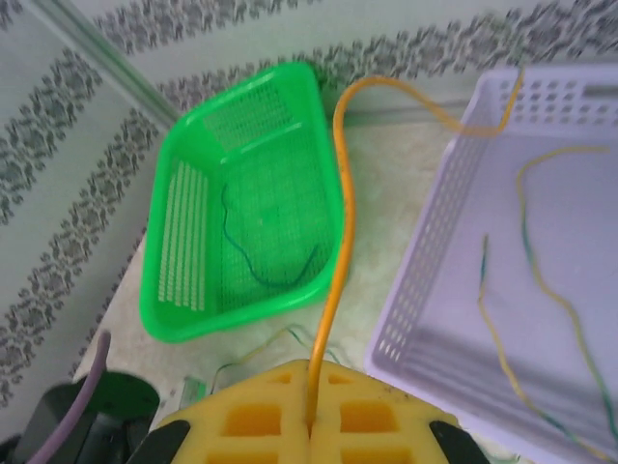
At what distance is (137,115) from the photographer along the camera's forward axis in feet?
2.329

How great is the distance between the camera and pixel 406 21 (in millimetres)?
440

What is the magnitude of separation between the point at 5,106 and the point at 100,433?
52.8cm

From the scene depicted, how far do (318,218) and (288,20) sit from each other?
259mm

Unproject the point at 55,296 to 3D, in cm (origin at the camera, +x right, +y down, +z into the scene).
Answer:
(-41.2, 9.8, 61.1)

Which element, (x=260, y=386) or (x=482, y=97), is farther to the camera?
(x=482, y=97)

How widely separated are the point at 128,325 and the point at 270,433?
58.4 cm

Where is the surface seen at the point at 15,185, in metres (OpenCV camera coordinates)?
(-0.432, -0.075, 0.553)

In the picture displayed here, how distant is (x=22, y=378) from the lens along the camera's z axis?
579 millimetres

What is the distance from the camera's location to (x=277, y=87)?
0.563 metres

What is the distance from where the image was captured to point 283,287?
48.2 cm

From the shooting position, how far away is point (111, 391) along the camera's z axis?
0.254 metres

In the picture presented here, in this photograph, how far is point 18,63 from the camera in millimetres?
543

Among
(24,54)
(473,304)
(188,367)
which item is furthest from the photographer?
(24,54)

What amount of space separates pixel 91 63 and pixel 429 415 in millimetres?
750

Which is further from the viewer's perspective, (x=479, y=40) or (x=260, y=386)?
(x=479, y=40)

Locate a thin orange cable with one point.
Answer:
[348, 229]

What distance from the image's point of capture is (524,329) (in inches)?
13.55
